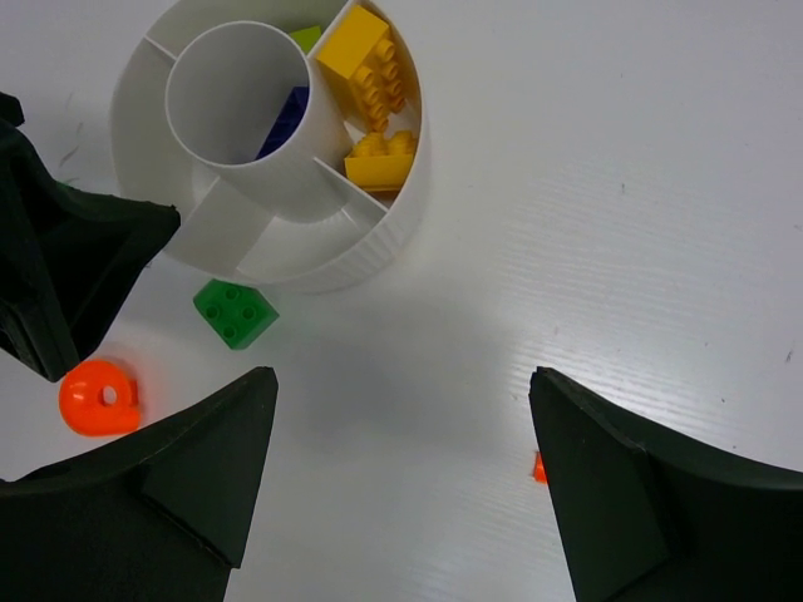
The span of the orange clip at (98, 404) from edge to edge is 4.7 centimeters.
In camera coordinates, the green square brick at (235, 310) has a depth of 29.5 centimeters.
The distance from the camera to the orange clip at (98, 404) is 31.0 centimeters.
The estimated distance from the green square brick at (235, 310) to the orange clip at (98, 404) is 11.2 centimeters.
